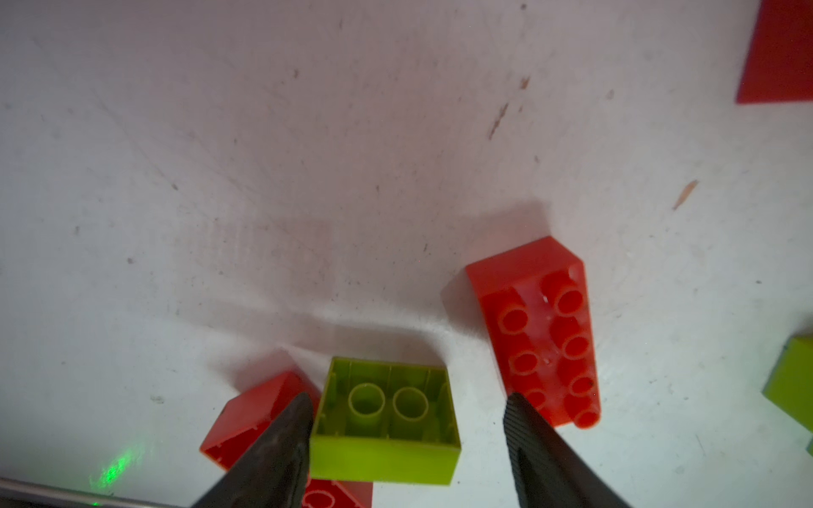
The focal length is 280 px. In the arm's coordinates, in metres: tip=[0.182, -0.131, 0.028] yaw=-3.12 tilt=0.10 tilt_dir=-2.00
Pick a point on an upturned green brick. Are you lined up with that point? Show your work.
Upturned green brick: at (384, 455)
Going straight down, the gripper lands at: (406, 399)
Gap right in the picture: about -0.007 m
Gap up in the picture: about -0.008 m
Picture right, in the arm's axes = (cos(yaw), sin(yaw)) = (cos(-3.12), sin(-3.12)) = (-1.000, -0.022)
Picture up, in the arm's axes = (-sin(yaw), cos(yaw)) = (0.022, -1.000)
Move = gap right * picture right + gap up * picture up = -0.007 * (-1.000, -0.022) + (-0.008) * (0.022, -1.000) = (0.007, 0.008) m
Goal = tip + move = (0.182, -0.131) + (0.007, 0.008) = (0.189, -0.123) m
Length of the move = sqrt(0.007^2 + 0.008^2) = 0.011 m
Lined up (within 0.02 m)? 0.011 < 0.02, so yes
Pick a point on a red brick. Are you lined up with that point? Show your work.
Red brick: at (541, 335)
Going straight down, the gripper lands at: (406, 399)
Gap right in the picture: about 0.044 m
Gap up in the picture: about 0.025 m
Picture right, in the arm's axes = (cos(yaw), sin(yaw)) = (cos(-3.12), sin(-3.12)) = (-1.000, -0.022)
Picture up, in the arm's axes = (-sin(yaw), cos(yaw)) = (0.022, -1.000)
Move = gap right * picture right + gap up * picture up = 0.044 * (-1.000, -0.022) + 0.025 * (0.022, -1.000) = (-0.043, -0.026) m
Goal = tip + move = (0.182, -0.131) + (-0.043, -0.026) = (0.139, -0.157) m
Length of the move = sqrt((-0.043)^2 + (-0.026)^2) = 0.050 m
Lined up (within 0.02 m)? 0.050 >= 0.02, so no
